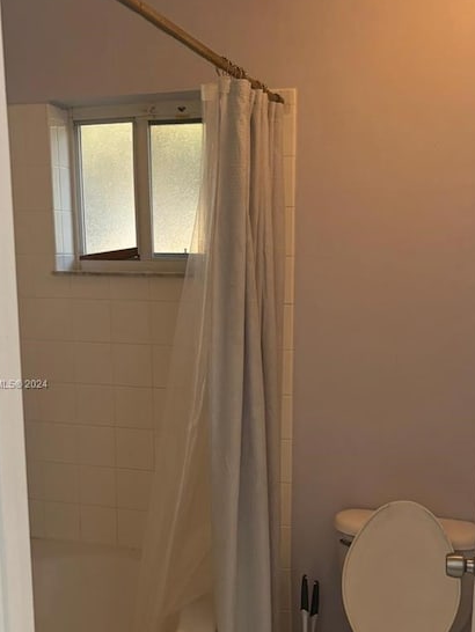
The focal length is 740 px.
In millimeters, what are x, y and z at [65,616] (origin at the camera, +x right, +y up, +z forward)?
(-606, -1056, 2543)

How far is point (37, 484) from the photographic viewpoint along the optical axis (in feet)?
9.00

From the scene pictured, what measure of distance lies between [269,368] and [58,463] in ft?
3.39

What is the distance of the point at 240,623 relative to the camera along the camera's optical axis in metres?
2.06

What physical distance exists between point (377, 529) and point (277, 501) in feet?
1.00

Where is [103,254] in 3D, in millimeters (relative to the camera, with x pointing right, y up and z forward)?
(-471, 215, 2664)

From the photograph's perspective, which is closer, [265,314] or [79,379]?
[265,314]

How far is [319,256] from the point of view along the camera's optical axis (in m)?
2.37

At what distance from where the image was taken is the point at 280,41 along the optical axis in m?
2.34

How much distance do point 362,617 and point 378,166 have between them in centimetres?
137

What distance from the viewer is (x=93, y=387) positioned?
2.64 m

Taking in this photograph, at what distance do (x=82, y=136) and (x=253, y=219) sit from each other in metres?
0.95

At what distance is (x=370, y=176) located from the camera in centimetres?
230

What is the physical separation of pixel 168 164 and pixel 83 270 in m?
0.47

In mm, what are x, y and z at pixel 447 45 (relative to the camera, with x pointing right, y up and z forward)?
(609, 778, 2198)

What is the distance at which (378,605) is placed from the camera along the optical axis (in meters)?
2.12

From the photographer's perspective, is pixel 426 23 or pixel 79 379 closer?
pixel 426 23

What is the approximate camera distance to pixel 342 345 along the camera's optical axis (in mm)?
2367

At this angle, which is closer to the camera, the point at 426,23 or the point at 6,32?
the point at 426,23

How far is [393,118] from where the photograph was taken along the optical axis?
2.27 metres

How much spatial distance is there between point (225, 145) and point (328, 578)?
57.2 inches
